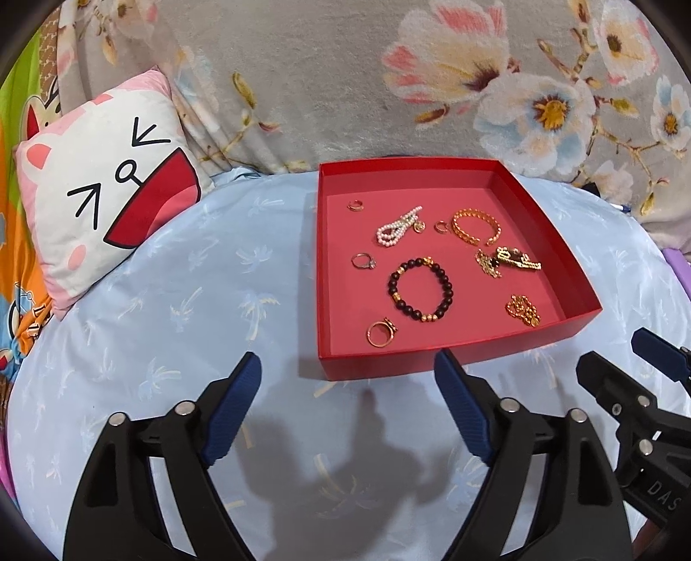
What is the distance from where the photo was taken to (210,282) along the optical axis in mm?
267

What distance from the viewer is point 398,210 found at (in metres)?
0.303

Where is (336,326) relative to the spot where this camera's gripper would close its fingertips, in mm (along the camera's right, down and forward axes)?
(-7, 3, 86)

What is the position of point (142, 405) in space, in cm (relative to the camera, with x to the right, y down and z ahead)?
(-17.9, 11.0, 16.4)

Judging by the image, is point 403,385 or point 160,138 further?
point 160,138

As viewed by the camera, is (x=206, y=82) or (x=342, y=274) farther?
(x=206, y=82)

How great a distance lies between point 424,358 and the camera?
16.2 cm

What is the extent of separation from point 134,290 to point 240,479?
10.75 inches

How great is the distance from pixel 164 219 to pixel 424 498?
0.454 metres

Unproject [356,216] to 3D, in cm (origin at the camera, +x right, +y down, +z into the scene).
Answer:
(1.2, -7.4, 30.2)

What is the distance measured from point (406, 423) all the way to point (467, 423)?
102 millimetres

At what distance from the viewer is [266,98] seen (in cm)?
33.0

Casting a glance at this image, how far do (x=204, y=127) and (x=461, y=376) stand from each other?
1.757ft

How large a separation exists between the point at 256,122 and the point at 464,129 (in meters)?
0.336

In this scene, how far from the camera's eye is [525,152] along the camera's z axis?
0.327m

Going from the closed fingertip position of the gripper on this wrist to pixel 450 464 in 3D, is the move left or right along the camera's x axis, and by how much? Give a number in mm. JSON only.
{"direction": "right", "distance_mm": 69}

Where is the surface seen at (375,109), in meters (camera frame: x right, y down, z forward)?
(0.044, -0.254, 0.336)

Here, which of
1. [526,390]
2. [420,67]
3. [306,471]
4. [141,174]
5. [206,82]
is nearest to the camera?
[306,471]

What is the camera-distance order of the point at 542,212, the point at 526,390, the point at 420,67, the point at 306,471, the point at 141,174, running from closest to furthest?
the point at 306,471 < the point at 526,390 < the point at 542,212 < the point at 420,67 < the point at 141,174

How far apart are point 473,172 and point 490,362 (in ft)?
0.822

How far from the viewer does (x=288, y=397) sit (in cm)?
17.9

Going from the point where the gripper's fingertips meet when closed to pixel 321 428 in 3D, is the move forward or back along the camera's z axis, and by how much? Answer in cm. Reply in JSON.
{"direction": "forward", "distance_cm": 3.1}

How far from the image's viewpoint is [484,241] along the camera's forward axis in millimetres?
265

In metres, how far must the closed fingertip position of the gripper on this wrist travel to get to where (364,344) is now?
0.077

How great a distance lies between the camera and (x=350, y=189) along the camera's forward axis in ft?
1.071

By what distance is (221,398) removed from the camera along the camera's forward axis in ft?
0.239

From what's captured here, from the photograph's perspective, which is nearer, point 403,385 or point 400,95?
point 403,385
